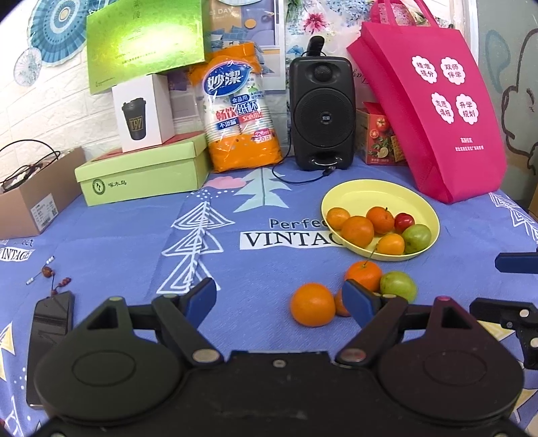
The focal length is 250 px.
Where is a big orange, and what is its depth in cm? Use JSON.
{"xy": [312, 308], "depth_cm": 21.4}
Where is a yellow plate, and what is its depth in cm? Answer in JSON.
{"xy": [355, 196], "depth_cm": 40.9}
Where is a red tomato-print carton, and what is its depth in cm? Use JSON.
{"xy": [376, 142], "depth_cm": 47.9}
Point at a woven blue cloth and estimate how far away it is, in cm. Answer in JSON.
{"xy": [144, 248], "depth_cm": 32.2}
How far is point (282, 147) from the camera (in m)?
0.59
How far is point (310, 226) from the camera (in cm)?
35.9
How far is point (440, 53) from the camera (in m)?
0.39
